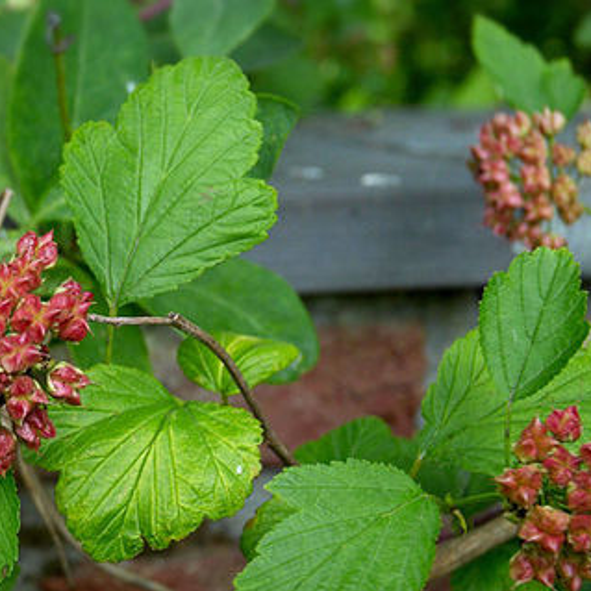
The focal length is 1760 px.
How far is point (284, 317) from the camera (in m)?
0.568
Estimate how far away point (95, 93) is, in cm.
58.9
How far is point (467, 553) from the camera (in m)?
0.520
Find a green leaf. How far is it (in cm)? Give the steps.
Location: (169, 180)
Opposite edges: (108, 299), (232, 63)
Apparent span = √((232 - 108)² + (299 - 63)²) = 267 px
Physical span ≈ 7.0 cm
Depth = focal length · physical span / apparent span = 1760 · 7.0 / 267 = 46.1 cm
